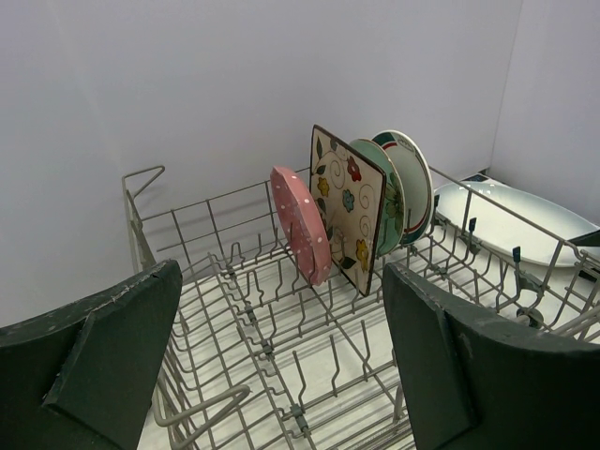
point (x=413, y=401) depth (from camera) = 11.0 centimetres
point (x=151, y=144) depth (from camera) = 56.0 centimetres
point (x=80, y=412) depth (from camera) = 8.1 centimetres
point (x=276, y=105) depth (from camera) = 61.4 centimetres
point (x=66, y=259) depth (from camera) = 58.7 centimetres
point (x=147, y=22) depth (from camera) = 48.2 centimetres
